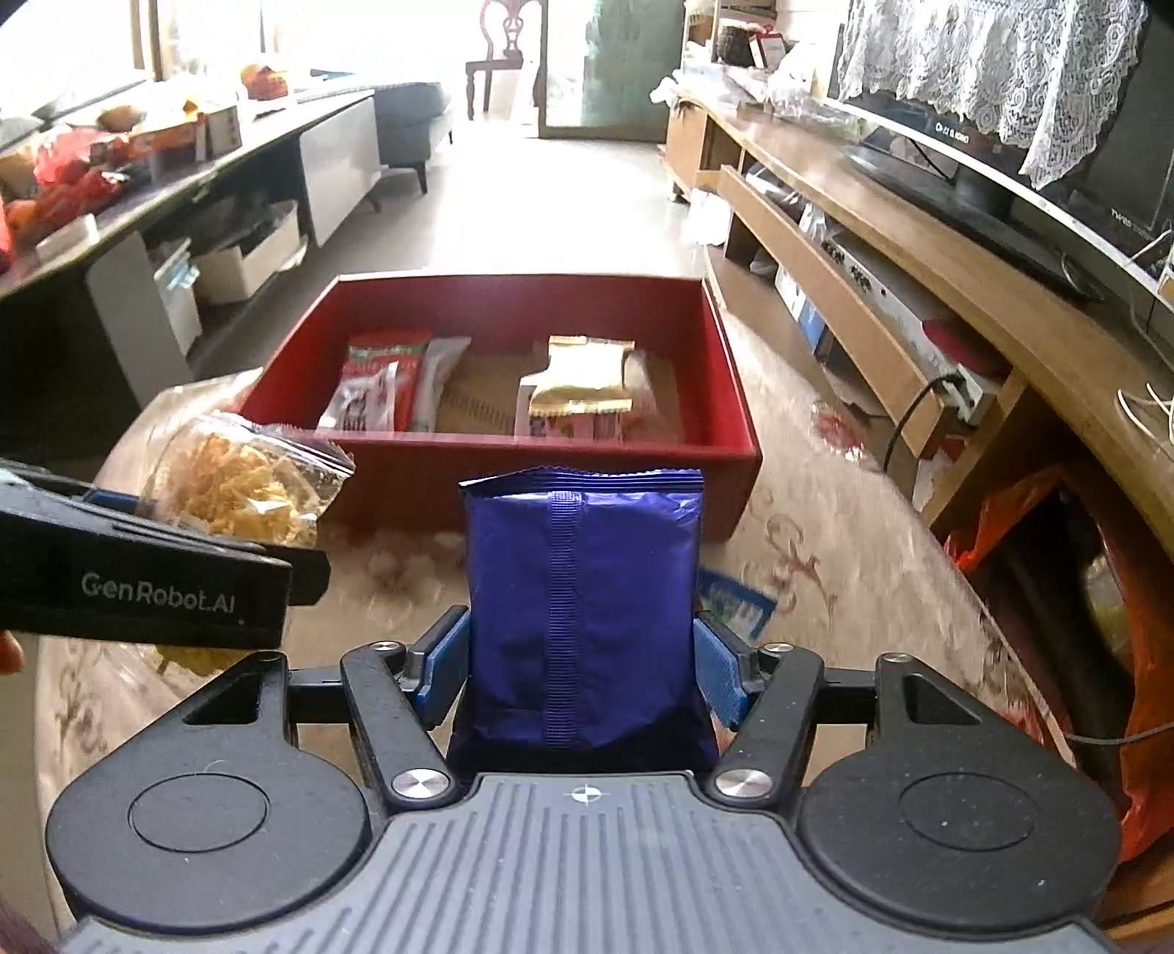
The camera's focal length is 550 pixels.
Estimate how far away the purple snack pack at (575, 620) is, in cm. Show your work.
Actual size ≈ 5.2 cm
Edges: (468, 622), (693, 619)
Size in pixels = √((693 − 468)² + (622 − 619)²) = 225 px
Distance = focal length × actual size / size in pixels = 550 × 5.2 / 225 = 12.7 cm
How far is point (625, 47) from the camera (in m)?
1.928
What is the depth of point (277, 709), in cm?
6.7
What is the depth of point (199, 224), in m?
0.679
